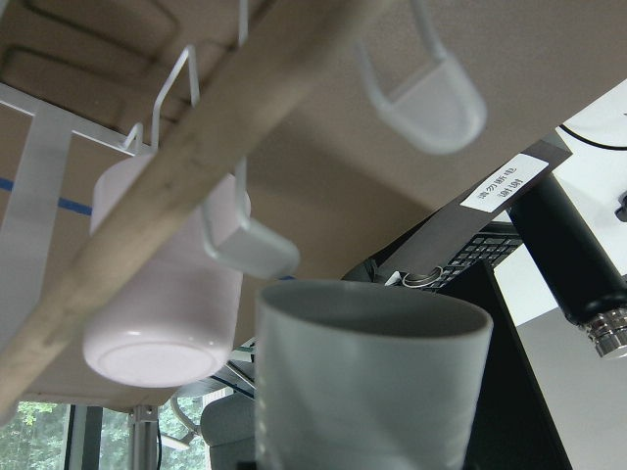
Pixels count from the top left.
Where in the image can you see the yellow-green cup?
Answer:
This image doesn't seem to have a yellow-green cup in it.
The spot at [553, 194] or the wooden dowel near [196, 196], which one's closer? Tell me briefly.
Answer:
The nearer one is the wooden dowel near [196, 196].
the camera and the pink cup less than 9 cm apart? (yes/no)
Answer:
No
